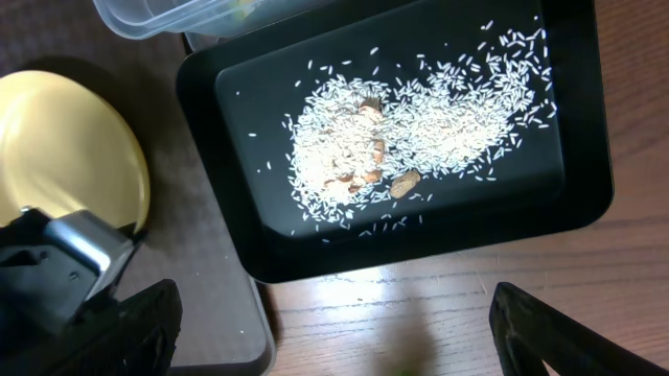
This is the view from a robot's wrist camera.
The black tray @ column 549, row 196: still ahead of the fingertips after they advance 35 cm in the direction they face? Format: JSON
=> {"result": false}
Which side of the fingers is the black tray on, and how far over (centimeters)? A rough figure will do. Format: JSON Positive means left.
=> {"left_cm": -17}
